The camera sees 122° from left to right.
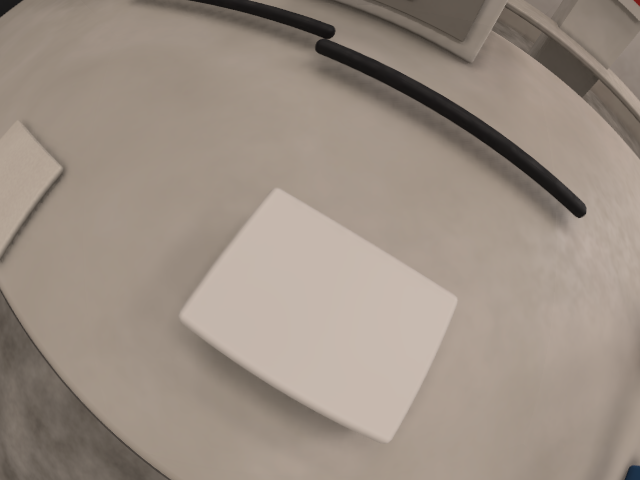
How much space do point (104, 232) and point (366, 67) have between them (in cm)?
48.5

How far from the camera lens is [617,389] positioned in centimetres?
33.5

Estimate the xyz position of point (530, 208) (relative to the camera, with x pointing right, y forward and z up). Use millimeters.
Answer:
(379, 449, 57)

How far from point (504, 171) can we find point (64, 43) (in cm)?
114.5

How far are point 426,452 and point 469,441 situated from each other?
6.4 centimetres

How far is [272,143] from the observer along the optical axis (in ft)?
1.382

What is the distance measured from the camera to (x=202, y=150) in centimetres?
40.3

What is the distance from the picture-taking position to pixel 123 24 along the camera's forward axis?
1.751 feet

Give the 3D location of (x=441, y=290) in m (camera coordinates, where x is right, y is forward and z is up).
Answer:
(0.118, 0.273, -0.049)

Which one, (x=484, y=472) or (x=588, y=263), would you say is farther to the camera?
(x=588, y=263)

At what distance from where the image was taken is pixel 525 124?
548 millimetres

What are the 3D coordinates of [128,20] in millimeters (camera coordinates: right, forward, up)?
(-517, 542, 593)

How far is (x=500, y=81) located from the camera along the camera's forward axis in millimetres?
603

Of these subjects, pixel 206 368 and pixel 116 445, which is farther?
pixel 116 445

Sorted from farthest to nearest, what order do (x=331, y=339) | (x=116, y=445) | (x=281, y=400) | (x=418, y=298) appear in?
(x=116, y=445)
(x=281, y=400)
(x=418, y=298)
(x=331, y=339)

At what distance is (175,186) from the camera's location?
0.376m

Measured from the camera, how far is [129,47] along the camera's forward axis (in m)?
0.492

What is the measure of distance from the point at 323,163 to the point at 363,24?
1.541ft

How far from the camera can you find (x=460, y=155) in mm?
466

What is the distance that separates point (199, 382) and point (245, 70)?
1.661 ft

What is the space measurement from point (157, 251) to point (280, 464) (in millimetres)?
293

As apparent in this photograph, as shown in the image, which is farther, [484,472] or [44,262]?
[44,262]

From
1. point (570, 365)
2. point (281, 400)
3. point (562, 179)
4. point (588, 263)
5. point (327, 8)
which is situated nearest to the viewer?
point (281, 400)
